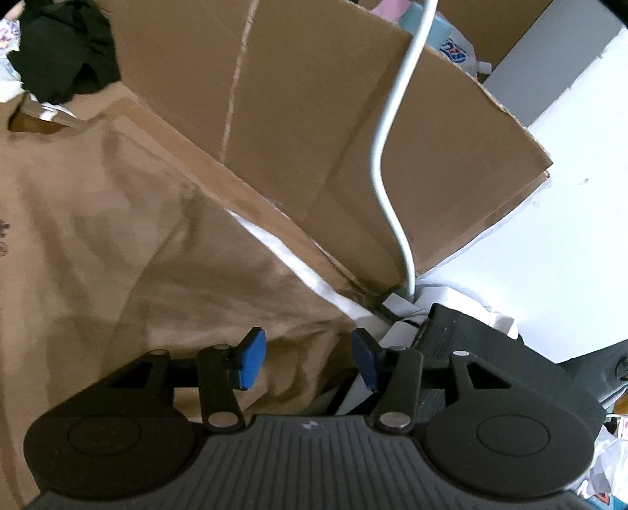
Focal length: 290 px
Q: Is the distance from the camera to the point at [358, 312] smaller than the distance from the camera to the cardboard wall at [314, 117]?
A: No
